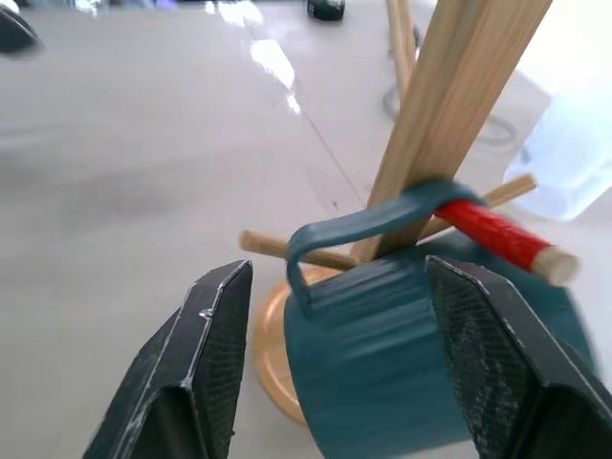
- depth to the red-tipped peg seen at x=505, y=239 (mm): 111
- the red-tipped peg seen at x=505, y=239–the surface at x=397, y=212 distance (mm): 39
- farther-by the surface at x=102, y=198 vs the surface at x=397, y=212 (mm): 195
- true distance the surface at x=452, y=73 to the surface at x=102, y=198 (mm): 312
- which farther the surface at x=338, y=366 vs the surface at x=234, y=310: surface at x=338, y=366
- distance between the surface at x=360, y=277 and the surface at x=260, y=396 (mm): 132
